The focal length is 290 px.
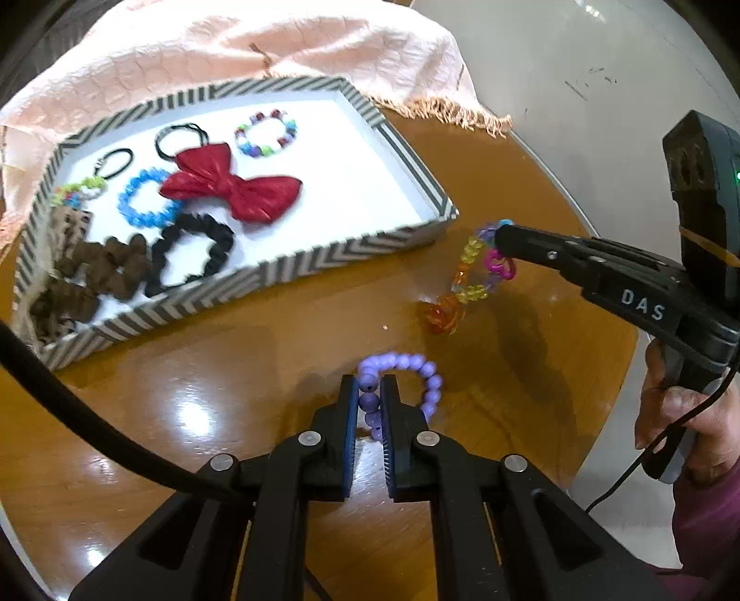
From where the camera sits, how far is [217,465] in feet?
0.20

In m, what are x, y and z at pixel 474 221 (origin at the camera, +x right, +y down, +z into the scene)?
(0.105, -0.089, 0.262)

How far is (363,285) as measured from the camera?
0.19 meters

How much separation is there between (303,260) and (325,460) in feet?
0.36

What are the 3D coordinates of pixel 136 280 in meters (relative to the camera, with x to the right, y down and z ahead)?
(-0.142, -0.018, 0.129)

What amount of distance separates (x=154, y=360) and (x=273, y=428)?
0.08m

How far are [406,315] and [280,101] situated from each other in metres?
0.27

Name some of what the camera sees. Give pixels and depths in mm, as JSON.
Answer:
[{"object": "striped tray", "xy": [435, 194], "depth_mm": 212}]

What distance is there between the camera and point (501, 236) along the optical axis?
15.3 centimetres

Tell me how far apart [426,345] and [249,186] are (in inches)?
6.54

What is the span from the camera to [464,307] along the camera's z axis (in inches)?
8.36

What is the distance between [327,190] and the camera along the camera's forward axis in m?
0.21

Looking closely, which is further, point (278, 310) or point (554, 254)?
point (278, 310)

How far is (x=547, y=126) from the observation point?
0.36 meters

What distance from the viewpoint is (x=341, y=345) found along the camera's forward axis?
0.17 metres

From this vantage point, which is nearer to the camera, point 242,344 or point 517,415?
point 242,344

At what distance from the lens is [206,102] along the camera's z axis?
0.20 meters

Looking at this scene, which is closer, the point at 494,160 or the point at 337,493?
the point at 337,493
